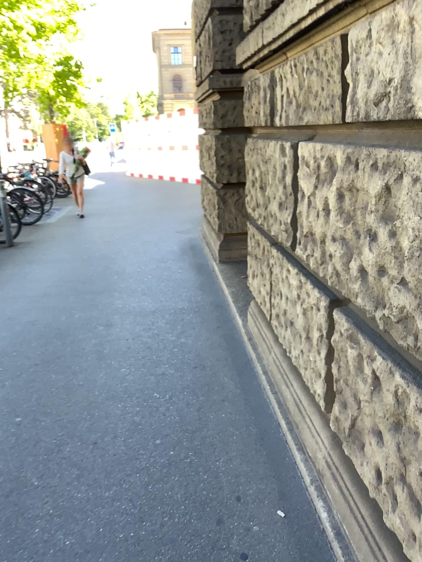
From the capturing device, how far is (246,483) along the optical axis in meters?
1.92

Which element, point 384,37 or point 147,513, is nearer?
point 384,37

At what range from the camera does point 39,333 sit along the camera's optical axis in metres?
3.59

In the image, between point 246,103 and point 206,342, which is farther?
point 206,342

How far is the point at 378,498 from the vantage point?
50.9 inches

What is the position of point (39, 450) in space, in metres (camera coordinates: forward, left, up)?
(2.22, 0.81, -0.80)

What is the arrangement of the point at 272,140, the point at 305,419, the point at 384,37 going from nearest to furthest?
1. the point at 384,37
2. the point at 305,419
3. the point at 272,140

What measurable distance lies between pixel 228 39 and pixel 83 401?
3234mm

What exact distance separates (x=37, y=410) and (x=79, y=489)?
0.73 meters

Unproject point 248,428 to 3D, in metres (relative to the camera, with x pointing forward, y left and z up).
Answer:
(2.26, -0.17, -0.71)

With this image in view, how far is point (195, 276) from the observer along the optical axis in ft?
15.3

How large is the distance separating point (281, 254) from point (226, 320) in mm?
1493

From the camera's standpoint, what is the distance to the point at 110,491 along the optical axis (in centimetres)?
193

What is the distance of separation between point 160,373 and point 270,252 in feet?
3.40

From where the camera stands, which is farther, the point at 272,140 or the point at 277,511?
the point at 272,140

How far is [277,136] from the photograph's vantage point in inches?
84.4

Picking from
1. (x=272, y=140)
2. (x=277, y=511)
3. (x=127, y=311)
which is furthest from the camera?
(x=127, y=311)

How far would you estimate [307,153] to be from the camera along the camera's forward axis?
5.56 feet

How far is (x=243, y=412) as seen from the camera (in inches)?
93.9

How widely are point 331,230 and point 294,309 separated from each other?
1.91ft

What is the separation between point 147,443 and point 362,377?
124 centimetres

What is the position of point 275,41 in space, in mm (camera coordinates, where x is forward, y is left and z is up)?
(1901, -253, 956)

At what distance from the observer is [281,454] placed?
2051mm
